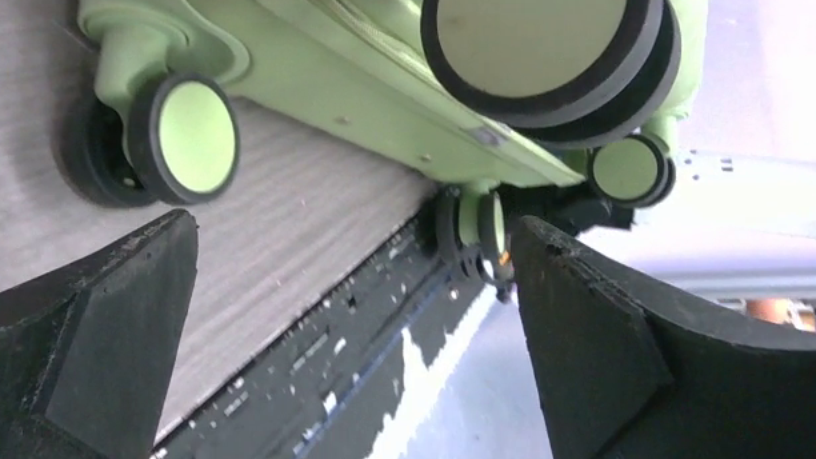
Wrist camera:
Are both of these false from the camera's view: 'the twin caster wheel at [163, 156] is right of the gripper' and 'the gripper is left of the twin caster wheel'?
yes

To move the twin caster wheel away from the middle of the image, do I slide it left or right?
left

